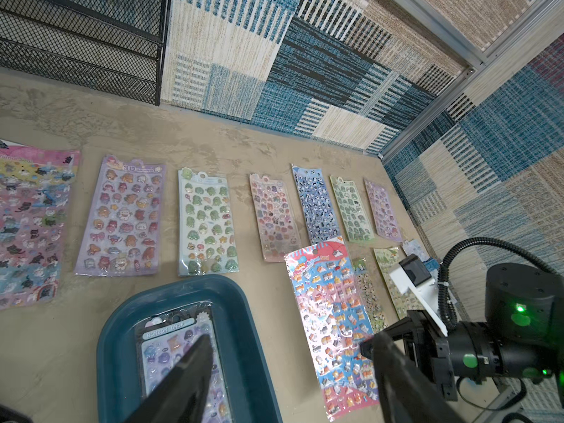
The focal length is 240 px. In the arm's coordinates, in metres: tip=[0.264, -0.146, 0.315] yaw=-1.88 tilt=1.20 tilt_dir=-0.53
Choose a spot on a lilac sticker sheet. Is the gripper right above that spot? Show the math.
Lilac sticker sheet: at (171, 344)
Spot straight below the gripper: (181, 390)
Error right in the image ≈ -0.026 m
Error up in the image ≈ 0.047 m
Image right, in the arm's axes = (cos(yaw), sin(yaw)) = (cos(-1.88), sin(-1.88)) = (-0.304, -0.953)
Image up, in the arm's axes = (-sin(yaw), cos(yaw)) = (0.953, -0.304)
Move = error right × image right + error up × image up = -0.026 × (-0.304, -0.953) + 0.047 × (0.953, -0.304) = (0.053, 0.010) m
New position = tip + move = (0.264, -0.146) + (0.053, 0.010) = (0.317, -0.136) m
Distance to move = √(0.053² + 0.010²) = 0.054 m
Lined up (within 0.02 m)? 0.054 ≥ 0.02, so no
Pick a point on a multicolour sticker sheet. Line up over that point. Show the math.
Multicolour sticker sheet: at (330, 325)
Spot straight below the gripper: (181, 390)
Error right in the image ≈ 0.175 m
Error up in the image ≈ 0.074 m
Image right, in the arm's axes = (cos(yaw), sin(yaw)) = (cos(-1.88), sin(-1.88)) = (-0.304, -0.953)
Image up, in the arm's axes = (-sin(yaw), cos(yaw)) = (0.953, -0.304)
Move = error right × image right + error up × image up = 0.175 × (-0.304, -0.953) + 0.074 × (0.953, -0.304) = (0.017, -0.189) m
New position = tip + move = (0.264, -0.146) + (0.017, -0.189) = (0.281, -0.335) m
Distance to move = √(0.017² + (-0.189)²) = 0.190 m
Already lined up (within 0.02 m)? 0.190 ≥ 0.02, so no
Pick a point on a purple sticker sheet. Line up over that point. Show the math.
Purple sticker sheet: at (121, 218)
Spot straight below the gripper: (181, 390)
Error right in the image ≈ -0.142 m
Error up in the image ≈ 0.198 m
Image right, in the arm's axes = (cos(yaw), sin(yaw)) = (cos(-1.88), sin(-1.88)) = (-0.304, -0.953)
Image up, in the arm's axes = (-sin(yaw), cos(yaw)) = (0.953, -0.304)
Move = error right × image right + error up × image up = -0.142 × (-0.304, -0.953) + 0.198 × (0.953, -0.304) = (0.232, 0.075) m
New position = tip + move = (0.264, -0.146) + (0.232, 0.075) = (0.496, -0.071) m
Distance to move = √(0.232² + 0.075²) = 0.244 m
Already lined up (within 0.02 m)? 0.244 ≥ 0.02, so no
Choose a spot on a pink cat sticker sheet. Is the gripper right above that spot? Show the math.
Pink cat sticker sheet: at (16, 225)
Spot straight below the gripper: (181, 390)
Error right in the image ≈ -0.240 m
Error up in the image ≈ 0.153 m
Image right, in the arm's axes = (cos(yaw), sin(yaw)) = (cos(-1.88), sin(-1.88)) = (-0.304, -0.953)
Image up, in the arm's axes = (-sin(yaw), cos(yaw)) = (0.953, -0.304)
Move = error right × image right + error up × image up = -0.240 × (-0.304, -0.953) + 0.153 × (0.953, -0.304) = (0.219, 0.182) m
New position = tip + move = (0.264, -0.146) + (0.219, 0.182) = (0.483, 0.036) m
Distance to move = √(0.219² + 0.182²) = 0.285 m
Lined up (within 0.02 m)? 0.285 ≥ 0.02, so no
